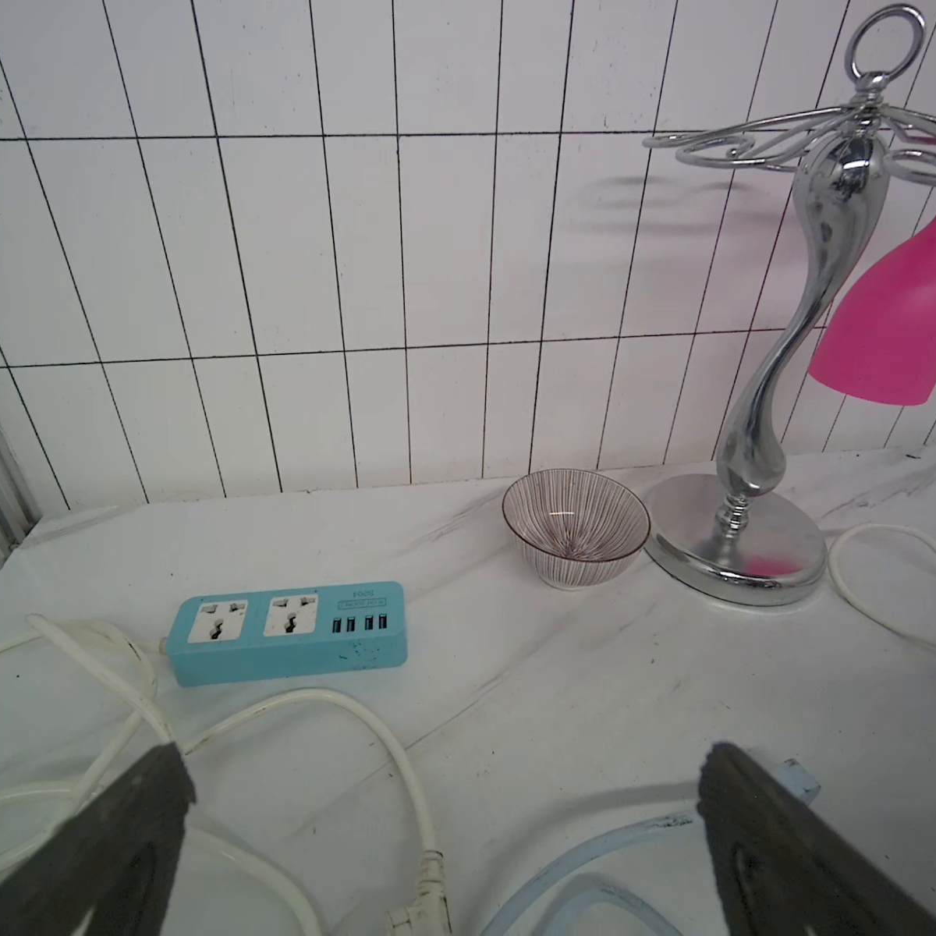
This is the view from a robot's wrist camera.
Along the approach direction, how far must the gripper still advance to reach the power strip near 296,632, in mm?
The power strip near 296,632 is 201 mm ahead.
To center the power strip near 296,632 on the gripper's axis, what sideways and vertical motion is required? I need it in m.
You'd move 0.087 m to the left and 0.156 m down.
